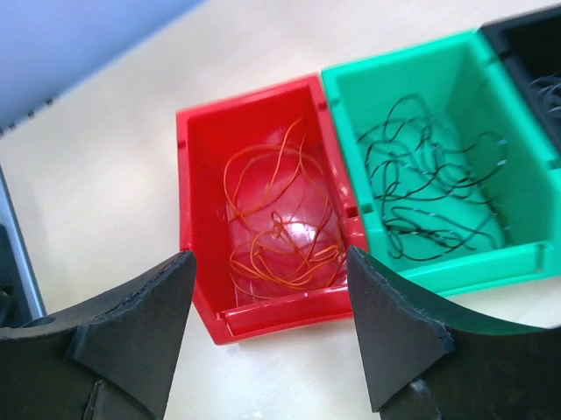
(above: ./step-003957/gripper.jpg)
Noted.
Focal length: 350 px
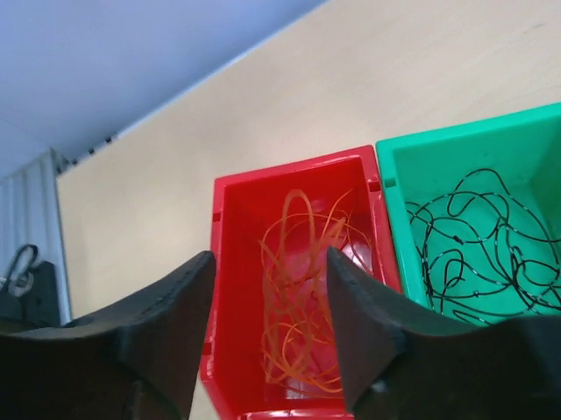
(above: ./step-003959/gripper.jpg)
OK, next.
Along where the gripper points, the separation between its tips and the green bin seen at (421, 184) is 10 cm.
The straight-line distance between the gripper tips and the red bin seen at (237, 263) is 10 cm.
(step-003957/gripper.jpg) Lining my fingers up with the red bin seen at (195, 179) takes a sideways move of 6 cm to the left.
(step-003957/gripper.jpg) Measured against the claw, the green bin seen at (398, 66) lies right.
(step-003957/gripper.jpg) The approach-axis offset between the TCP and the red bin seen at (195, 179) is 11 cm.
